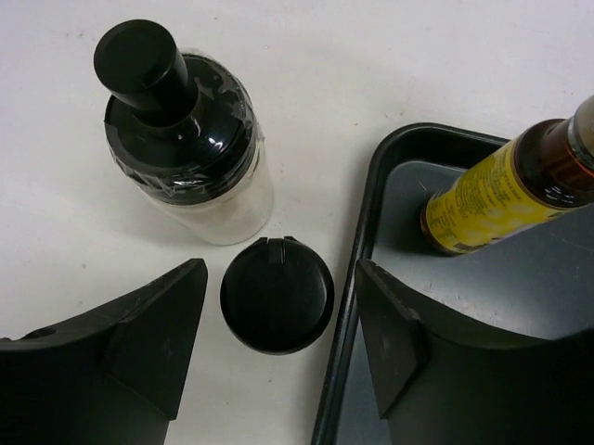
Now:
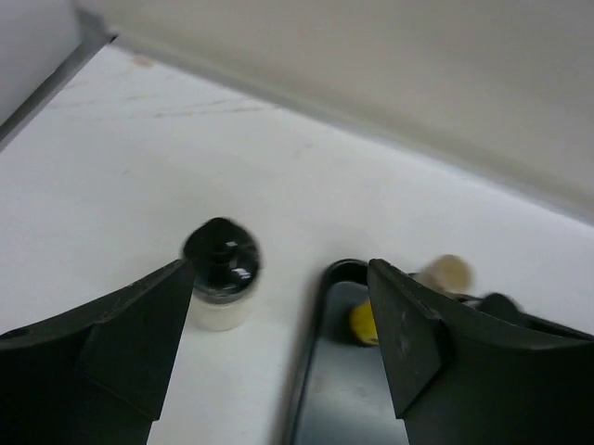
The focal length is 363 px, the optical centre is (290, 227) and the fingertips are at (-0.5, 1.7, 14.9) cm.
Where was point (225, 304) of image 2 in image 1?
[204, 203]
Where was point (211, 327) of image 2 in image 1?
[212, 242]
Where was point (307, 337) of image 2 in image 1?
[354, 251]
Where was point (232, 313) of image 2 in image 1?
[226, 218]
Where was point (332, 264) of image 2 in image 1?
[389, 137]
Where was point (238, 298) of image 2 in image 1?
[222, 190]
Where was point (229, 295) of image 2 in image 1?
[197, 186]
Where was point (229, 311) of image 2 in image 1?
[219, 215]
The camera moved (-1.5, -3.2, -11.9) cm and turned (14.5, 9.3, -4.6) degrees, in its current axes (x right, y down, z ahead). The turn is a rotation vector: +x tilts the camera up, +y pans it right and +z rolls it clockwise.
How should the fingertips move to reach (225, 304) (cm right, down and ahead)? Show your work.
Same point in image 1: (204, 203)
Lens distortion: small
With the camera's turn undone = (204, 203) rotated by (-14.5, -9.3, 4.6) degrees = (135, 287)
Parallax in x = 135 - 225 = -90 px
Pixels from centre = 135 - 290 = -155 px
Depth = (focal length * move right - pixels from centre * move ahead) / parallax = (363 * (-1.5) - (-155) * (-11.9)) / (-90) = (-544.5 - 1844.5) / (-90) = -2389 / (-90) = 26.5 cm
Right of the camera = (x - centre x) * depth / focal length = (225 - 290) * 26.5 / 363 = -4.7 cm
Down from the camera = (y - centre y) * depth / focal length = (304 - 227) * 26.5 / 363 = 5.6 cm
Offset = (right, down, depth) - fingertips = (-4.7, 5.6, 26.5) - (-0.5, 1.7, 14.9) = (-4.2, 3.9, 11.6) cm
Between the fingers? no
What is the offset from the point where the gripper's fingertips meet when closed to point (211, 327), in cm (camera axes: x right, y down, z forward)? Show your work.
Same point in image 1: (212, 242)
Lens distortion: small
With the camera's turn undone = (212, 242) rotated by (-14.5, -9.3, 4.6) degrees = (137, 331)
Parallax in x = 137 - 211 = -74 px
Pixels from centre = 137 - 290 = -153 px
Depth = (focal length * move right - pixels from centre * move ahead) / parallax = (363 * (-1.5) - (-153) * (-11.9)) / (-74) = (-544.5 - 1820.7) / (-74) = -2365.2 / (-74) = 32.0 cm
Right of the camera = (x - centre x) * depth / focal length = (211 - 290) * 32.0 / 363 = -7.0 cm
Down from the camera = (y - centre y) * depth / focal length = (327 - 227) * 32.0 / 363 = 8.8 cm
Offset = (right, down, depth) - fingertips = (-7.0, 8.8, 32.0) - (-0.5, 1.7, 14.9) = (-6.5, 7.1, 17.1) cm
Between the fingers? no
